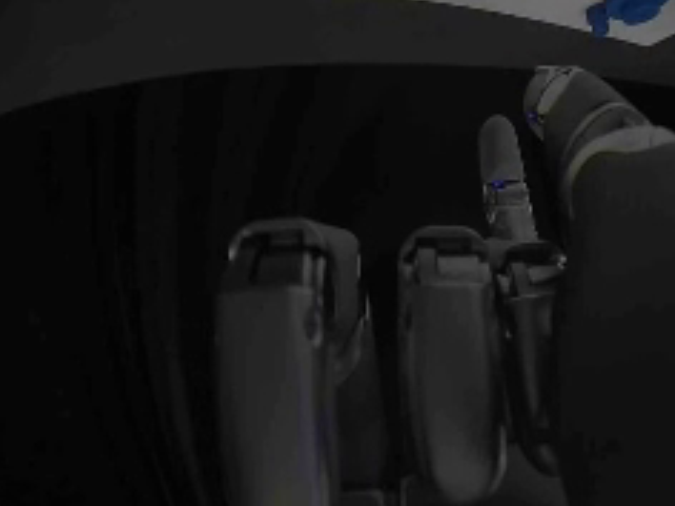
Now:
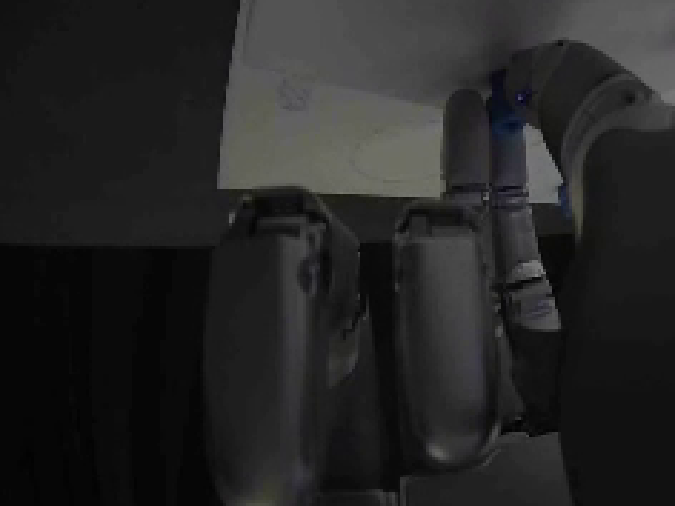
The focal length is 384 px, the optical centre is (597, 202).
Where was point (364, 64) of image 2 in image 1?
out of view
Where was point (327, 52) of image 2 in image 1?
out of view
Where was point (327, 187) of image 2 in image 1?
out of view
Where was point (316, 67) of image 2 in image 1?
out of view
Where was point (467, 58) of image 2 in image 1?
out of view
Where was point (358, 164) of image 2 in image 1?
out of view
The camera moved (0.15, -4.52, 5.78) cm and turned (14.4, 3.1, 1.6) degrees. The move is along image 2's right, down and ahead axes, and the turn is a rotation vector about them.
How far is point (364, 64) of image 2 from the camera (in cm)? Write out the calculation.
Match in image 1: out of view, so can't triangulate
Estimated depth ≈ 9.5 cm
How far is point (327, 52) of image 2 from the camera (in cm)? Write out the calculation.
Match in image 1: out of view, so can't triangulate
Estimated depth ≈ 8.4 cm
